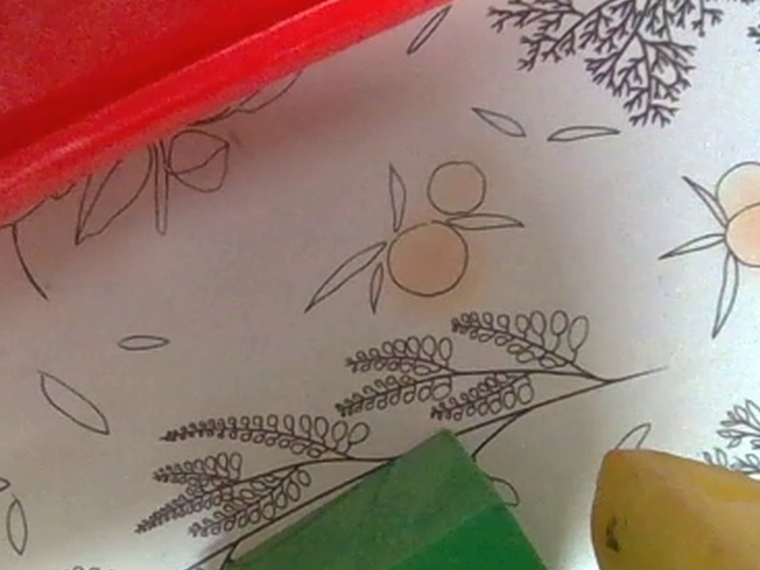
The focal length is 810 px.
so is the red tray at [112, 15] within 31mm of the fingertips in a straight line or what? No
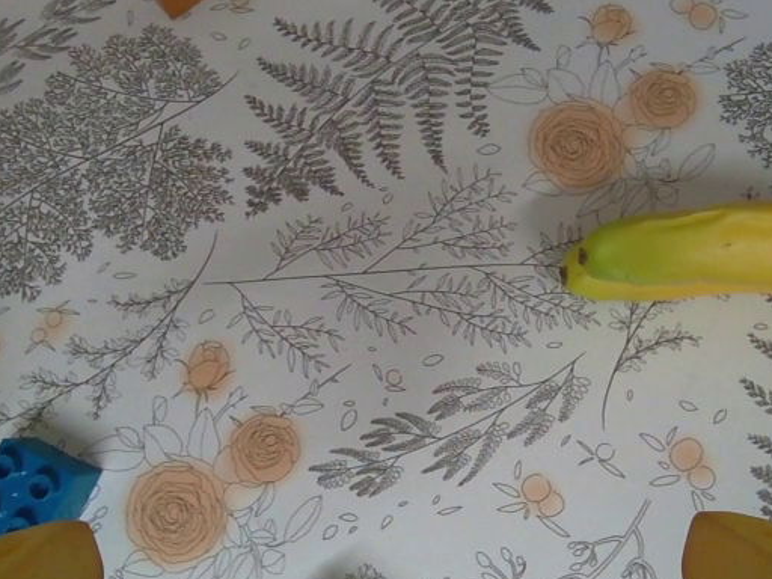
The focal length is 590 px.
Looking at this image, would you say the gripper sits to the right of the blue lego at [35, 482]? Yes
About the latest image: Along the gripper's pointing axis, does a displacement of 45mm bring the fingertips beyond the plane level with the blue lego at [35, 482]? No
